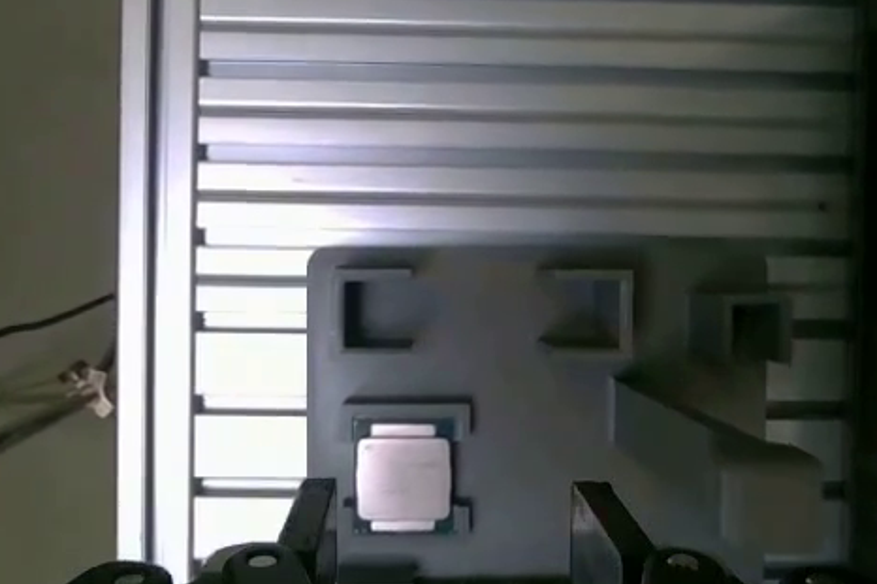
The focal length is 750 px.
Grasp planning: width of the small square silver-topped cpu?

Roughly 42 mm.

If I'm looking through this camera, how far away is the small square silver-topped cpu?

About 335 mm.

